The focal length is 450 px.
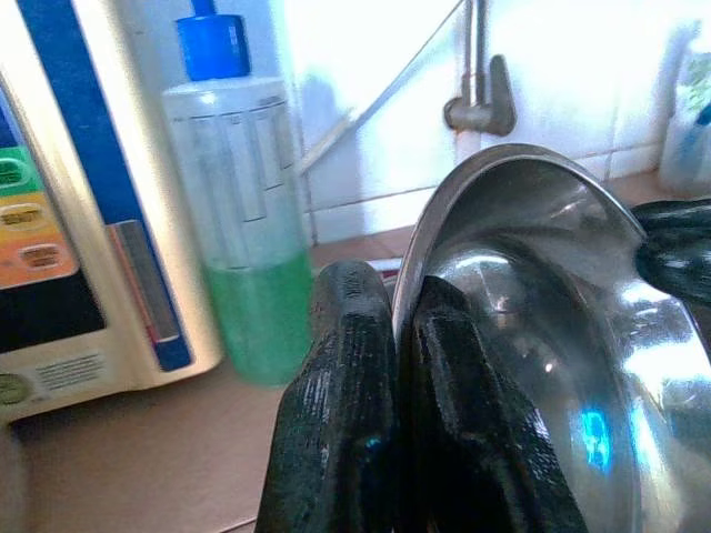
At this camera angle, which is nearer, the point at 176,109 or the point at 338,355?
the point at 338,355

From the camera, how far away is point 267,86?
21.6cm

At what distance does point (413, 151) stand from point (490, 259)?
0.314m

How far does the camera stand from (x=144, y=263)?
0.729 feet

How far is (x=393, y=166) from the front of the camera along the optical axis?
1.497 feet

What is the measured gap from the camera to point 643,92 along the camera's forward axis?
1.796 ft

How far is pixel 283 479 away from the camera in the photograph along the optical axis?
5.5 centimetres

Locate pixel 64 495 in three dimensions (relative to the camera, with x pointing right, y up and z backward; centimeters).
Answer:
(-14.6, -11.3, -21.8)

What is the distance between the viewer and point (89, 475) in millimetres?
227

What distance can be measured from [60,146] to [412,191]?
0.342 meters

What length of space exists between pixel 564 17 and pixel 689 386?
0.432m

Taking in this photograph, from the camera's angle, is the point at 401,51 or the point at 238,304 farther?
the point at 401,51

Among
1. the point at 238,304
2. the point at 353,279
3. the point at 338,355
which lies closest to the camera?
the point at 338,355

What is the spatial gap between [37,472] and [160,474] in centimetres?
6.4

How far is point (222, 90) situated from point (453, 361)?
0.182 m

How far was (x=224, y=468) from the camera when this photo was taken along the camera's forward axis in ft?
0.746

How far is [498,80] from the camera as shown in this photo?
1.276 feet

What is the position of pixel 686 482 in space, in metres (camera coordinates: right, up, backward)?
(0.120, -0.080, -0.165)

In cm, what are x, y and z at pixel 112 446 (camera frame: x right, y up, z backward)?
(-13.5, -9.8, -24.1)

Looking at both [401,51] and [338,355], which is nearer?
[338,355]

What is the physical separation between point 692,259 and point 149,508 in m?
0.254

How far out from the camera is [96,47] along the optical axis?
0.588 ft

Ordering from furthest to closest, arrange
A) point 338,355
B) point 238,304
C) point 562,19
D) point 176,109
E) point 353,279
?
point 562,19
point 238,304
point 176,109
point 353,279
point 338,355
